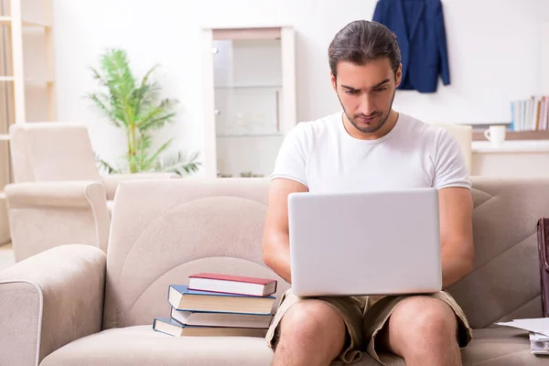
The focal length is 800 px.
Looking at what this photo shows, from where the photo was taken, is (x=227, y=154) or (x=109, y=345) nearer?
(x=109, y=345)

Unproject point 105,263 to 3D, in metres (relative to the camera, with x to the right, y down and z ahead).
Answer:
(-0.51, 0.24, 2.40)

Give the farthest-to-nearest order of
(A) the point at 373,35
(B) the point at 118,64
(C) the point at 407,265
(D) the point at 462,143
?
1. (B) the point at 118,64
2. (D) the point at 462,143
3. (A) the point at 373,35
4. (C) the point at 407,265

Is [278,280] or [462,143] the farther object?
[462,143]

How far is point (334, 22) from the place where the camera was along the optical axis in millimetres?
6484

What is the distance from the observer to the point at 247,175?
6324 millimetres

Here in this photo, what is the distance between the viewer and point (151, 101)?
6539 millimetres

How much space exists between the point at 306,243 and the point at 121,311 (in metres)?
0.86

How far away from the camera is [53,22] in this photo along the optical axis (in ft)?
21.7

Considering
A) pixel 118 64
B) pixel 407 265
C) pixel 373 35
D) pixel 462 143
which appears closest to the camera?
pixel 407 265

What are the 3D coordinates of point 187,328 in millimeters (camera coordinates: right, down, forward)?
(-228, 378, 2086)

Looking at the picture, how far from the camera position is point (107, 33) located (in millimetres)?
6574

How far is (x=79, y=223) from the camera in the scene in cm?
439

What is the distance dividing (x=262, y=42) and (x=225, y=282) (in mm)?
4445

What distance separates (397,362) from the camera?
5.96 ft

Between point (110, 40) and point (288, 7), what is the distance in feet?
4.89

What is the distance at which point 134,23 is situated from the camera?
6.56 metres

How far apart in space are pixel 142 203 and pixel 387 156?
77cm

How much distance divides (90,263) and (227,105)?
13.5 ft

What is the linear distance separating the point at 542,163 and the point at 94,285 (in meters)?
2.77

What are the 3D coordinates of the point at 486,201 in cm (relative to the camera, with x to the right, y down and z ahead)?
(61, 5, 230)

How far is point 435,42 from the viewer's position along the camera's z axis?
6387 millimetres

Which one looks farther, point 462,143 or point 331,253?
point 462,143
